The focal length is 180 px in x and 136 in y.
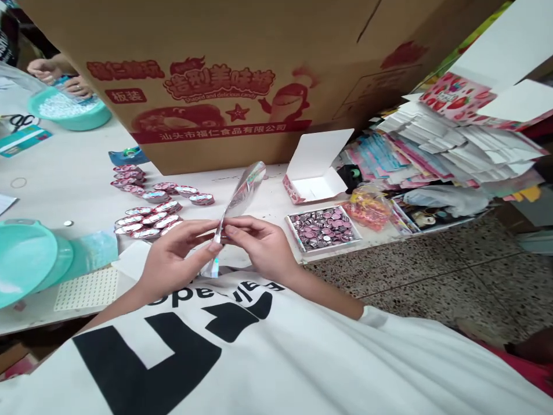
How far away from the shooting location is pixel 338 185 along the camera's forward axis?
774 millimetres

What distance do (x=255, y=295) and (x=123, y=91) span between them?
22.16 inches

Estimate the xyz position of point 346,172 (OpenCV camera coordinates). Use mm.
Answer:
(283, -194, 826)

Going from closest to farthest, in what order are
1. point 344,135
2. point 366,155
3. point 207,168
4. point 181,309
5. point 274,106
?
point 181,309 → point 274,106 → point 344,135 → point 207,168 → point 366,155

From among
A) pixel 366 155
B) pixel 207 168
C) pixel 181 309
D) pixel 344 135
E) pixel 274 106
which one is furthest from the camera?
pixel 366 155

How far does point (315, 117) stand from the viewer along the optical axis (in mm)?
600

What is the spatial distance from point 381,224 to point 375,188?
0.185 meters

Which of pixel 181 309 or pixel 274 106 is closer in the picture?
pixel 181 309

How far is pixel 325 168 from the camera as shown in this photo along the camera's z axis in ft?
2.590

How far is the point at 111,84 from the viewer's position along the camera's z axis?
1.020 ft

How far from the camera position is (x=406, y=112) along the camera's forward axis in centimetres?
54.3

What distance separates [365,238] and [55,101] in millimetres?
1492

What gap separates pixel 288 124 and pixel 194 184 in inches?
17.70

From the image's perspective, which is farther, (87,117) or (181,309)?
(87,117)

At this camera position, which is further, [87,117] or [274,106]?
[87,117]

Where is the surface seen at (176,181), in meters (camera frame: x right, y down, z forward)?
(-0.421, -0.146, 0.702)

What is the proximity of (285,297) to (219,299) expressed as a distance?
0.239 ft

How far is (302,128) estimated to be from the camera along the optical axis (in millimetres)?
638

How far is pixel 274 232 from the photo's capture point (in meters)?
0.260

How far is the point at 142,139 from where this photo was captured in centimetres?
47.4

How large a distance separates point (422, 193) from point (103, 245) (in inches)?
46.22

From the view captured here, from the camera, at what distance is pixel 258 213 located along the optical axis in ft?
2.320

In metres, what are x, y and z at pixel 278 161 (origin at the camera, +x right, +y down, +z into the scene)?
(0.002, -0.268, 0.802)
